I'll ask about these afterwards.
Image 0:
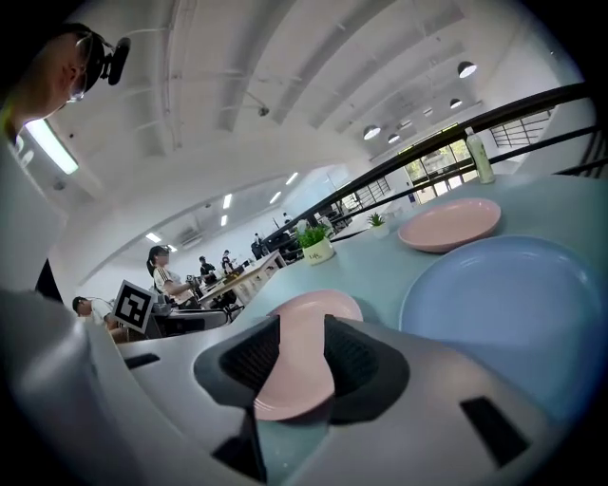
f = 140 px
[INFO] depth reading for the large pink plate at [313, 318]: 0.9 feet
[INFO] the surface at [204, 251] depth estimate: 17.2 feet
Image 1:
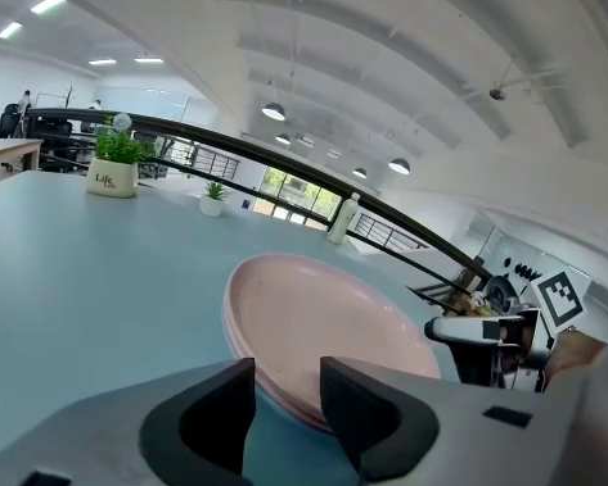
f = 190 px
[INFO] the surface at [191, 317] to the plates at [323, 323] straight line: 0.4 feet
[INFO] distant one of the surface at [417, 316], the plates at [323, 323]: the surface at [417, 316]
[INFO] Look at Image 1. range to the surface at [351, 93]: 13.2 feet
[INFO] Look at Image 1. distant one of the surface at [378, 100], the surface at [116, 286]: the surface at [378, 100]
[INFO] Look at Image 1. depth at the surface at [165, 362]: 0.3 feet
